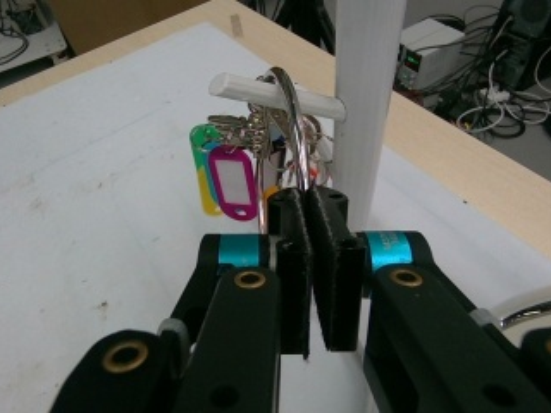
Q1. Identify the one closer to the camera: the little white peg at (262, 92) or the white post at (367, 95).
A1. the little white peg

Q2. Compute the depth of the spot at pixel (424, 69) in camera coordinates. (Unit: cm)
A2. 130.9 cm

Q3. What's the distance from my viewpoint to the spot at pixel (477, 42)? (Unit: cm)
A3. 153.4 cm

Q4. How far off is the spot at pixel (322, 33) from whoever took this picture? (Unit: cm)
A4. 133.9 cm

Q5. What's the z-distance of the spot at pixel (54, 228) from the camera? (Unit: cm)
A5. 29.1 cm

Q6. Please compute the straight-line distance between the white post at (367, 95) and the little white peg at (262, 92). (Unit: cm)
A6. 4.8 cm

